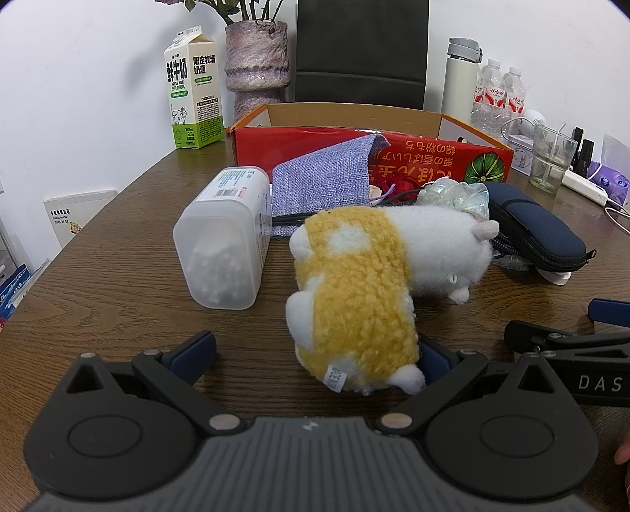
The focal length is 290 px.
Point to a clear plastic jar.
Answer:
(225,240)

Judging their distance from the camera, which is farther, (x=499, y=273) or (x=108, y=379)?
(x=499, y=273)

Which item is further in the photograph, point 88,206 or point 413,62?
point 88,206

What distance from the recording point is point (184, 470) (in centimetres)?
4.1

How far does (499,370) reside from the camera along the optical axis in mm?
78

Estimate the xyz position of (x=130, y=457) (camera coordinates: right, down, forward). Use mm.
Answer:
(-36, 38, 40)

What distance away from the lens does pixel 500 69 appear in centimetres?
49.1

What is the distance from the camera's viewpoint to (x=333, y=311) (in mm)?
109

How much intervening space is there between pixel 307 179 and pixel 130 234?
182 millimetres

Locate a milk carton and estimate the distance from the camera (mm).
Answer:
[193,91], 408 mm

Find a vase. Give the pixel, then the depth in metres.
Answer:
(256,63), 0.448 metres

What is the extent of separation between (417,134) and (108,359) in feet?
1.797

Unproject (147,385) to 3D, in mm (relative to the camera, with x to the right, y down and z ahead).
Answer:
(-50, 37, 75)

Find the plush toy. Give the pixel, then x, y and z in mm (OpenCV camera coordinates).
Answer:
(354, 307), at (16, 16, 109)

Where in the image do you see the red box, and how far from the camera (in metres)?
(433, 158), 0.285 metres

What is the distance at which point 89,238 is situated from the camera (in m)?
0.249

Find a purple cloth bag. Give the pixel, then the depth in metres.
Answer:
(327, 177), 0.227 metres

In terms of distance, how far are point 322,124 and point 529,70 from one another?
23.69 inches

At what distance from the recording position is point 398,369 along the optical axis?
0.348 feet

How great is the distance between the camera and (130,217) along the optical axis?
280mm

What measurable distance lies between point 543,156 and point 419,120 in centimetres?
23.7

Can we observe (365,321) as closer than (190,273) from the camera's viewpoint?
Yes

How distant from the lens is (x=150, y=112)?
0.612 m
